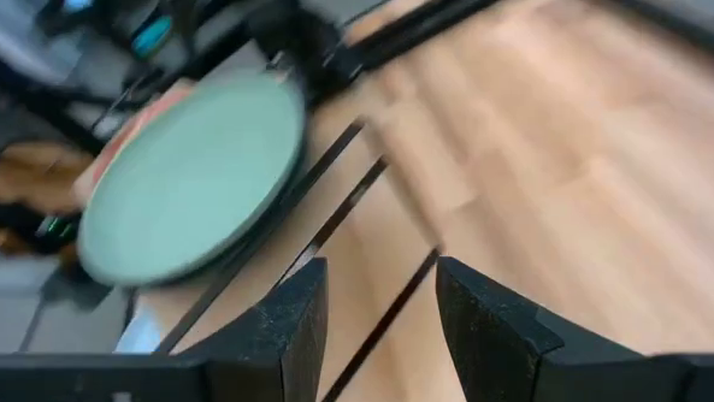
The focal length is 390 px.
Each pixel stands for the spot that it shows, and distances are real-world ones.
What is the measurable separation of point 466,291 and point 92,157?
685 mm

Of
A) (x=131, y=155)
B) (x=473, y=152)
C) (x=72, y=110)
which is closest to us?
(x=131, y=155)

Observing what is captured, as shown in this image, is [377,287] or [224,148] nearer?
[224,148]

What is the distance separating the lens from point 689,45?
401mm

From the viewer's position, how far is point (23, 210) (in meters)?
0.68

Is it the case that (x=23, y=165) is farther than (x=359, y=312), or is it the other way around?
(x=23, y=165)

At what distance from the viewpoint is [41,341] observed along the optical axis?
76.70 inches

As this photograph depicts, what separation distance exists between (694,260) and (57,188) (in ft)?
5.15

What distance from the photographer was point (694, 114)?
35.7 cm

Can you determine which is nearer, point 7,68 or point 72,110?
point 7,68

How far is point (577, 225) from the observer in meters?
0.34

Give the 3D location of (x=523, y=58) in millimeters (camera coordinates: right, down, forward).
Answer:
(210, -180, 496)

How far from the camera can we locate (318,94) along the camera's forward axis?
62.1 centimetres

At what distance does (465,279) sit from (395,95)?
50.5 centimetres

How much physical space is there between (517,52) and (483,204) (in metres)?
0.24

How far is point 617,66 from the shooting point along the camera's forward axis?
42.5 centimetres

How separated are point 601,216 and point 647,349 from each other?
11.3 cm

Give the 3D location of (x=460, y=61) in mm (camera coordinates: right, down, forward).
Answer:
(144, -193, 546)

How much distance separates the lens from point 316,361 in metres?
0.09

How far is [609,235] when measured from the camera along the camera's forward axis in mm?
327

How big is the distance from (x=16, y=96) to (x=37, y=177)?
88.4 centimetres

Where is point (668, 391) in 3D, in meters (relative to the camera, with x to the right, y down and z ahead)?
(0.032, 0.019, 0.040)

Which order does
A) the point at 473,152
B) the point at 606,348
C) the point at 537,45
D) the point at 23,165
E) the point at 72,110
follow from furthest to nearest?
the point at 23,165
the point at 72,110
the point at 537,45
the point at 473,152
the point at 606,348
